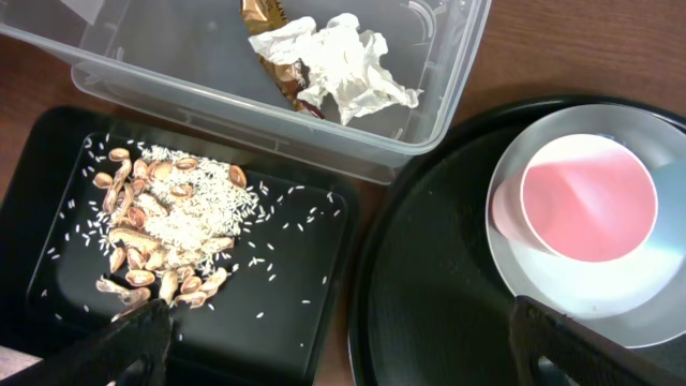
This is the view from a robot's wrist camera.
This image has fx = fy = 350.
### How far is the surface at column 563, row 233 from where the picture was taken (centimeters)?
approximately 25.1 centimeters

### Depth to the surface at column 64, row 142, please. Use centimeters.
approximately 29.9 centimeters

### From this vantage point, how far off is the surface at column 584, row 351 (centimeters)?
approximately 6.7 centimeters

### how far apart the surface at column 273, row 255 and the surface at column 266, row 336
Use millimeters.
approximately 65 millimeters

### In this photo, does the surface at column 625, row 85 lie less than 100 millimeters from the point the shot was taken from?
no

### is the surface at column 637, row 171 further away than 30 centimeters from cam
no

